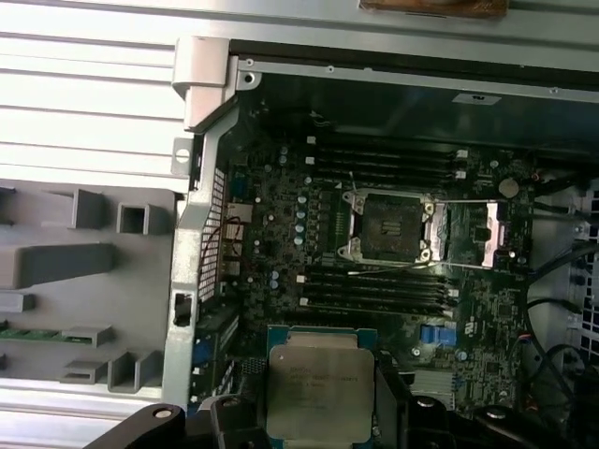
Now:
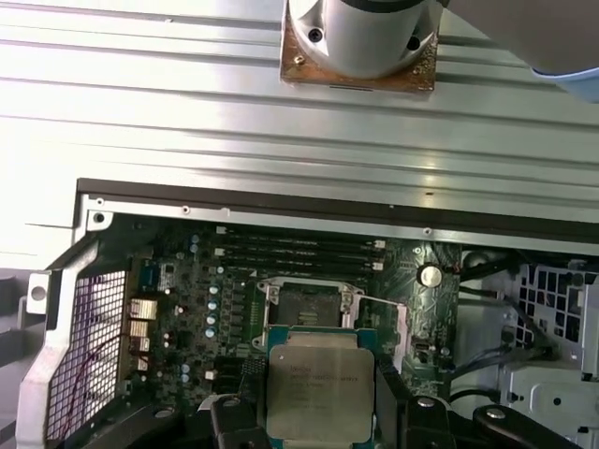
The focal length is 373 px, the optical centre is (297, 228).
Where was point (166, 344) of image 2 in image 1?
[256, 251]
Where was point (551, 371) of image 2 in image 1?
out of view
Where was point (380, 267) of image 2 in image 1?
[463, 176]
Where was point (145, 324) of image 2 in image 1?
[241, 227]
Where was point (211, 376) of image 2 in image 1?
[302, 280]
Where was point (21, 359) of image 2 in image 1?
[110, 272]
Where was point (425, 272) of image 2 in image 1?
[503, 184]
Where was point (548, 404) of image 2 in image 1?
out of view
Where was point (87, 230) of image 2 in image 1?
[236, 90]
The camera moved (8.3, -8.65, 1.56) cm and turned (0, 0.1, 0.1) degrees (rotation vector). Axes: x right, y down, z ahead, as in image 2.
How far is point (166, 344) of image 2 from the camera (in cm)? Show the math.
Match in image 1: (256, 251)
Lens distortion: small
Without the rotation = (256, 251) rotated by (0, -0.1, -0.1) degrees = (255, 251)
Shift in y = 251 - 344 = -93 px
Pixels from centre = 251 - 228 = 23 px
Depth = (focal length * move down - pixels from centre * move ahead) / shift = (373 * (-8.65) - 23 * 1.56) / (-93) = (-3226.45 - 35.88) / (-93) = -3262.33 / (-93) = 35.1 cm
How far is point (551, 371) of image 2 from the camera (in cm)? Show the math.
Match in image 1: out of view, so can't triangulate
Depth: about 27.3 cm
